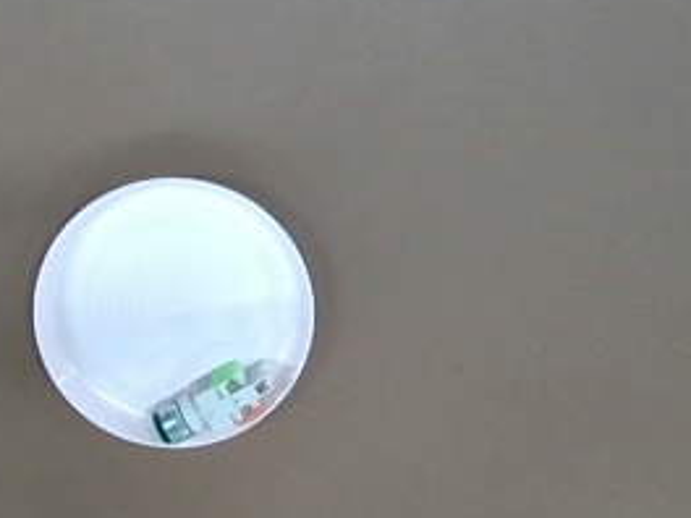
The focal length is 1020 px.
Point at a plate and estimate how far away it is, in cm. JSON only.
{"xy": [174, 310], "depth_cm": 67.9}
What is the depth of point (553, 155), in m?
0.661
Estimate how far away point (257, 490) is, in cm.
70.6
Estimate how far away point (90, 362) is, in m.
0.685
